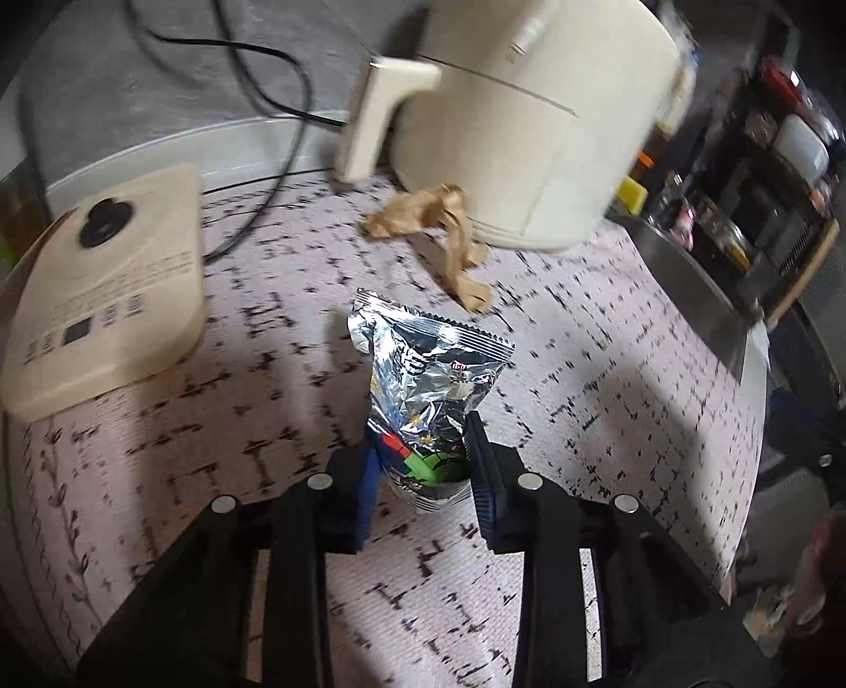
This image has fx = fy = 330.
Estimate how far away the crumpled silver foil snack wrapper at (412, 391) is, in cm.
13.2
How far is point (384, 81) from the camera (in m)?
0.180
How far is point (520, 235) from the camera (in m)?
0.250
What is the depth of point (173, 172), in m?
0.203
